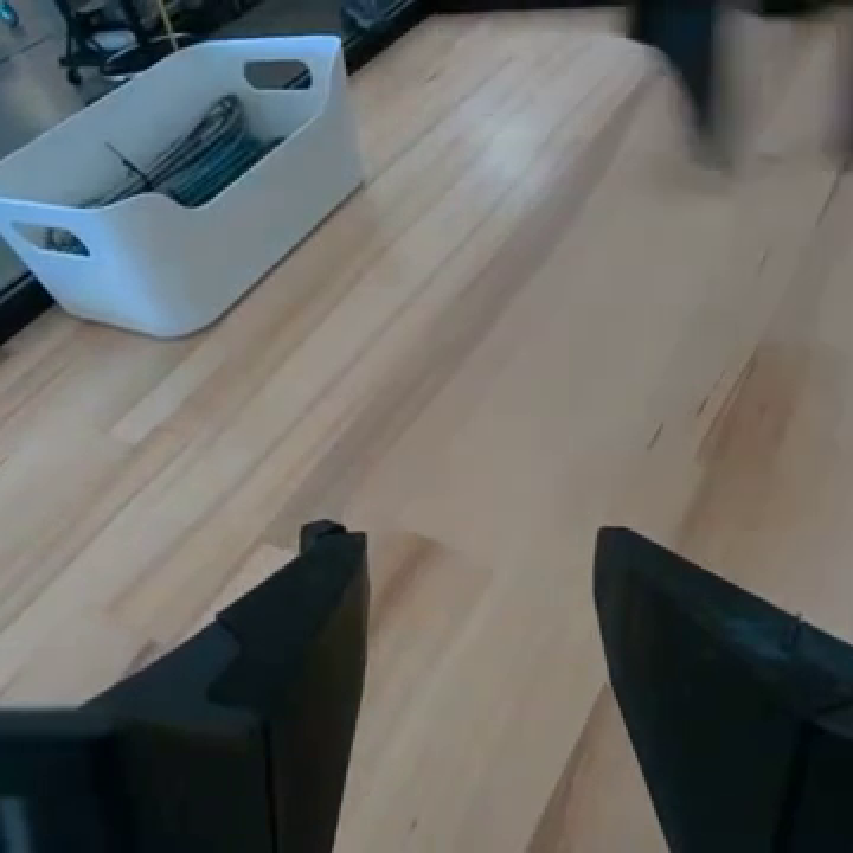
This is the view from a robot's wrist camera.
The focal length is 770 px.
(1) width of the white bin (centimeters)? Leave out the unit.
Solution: 20.5
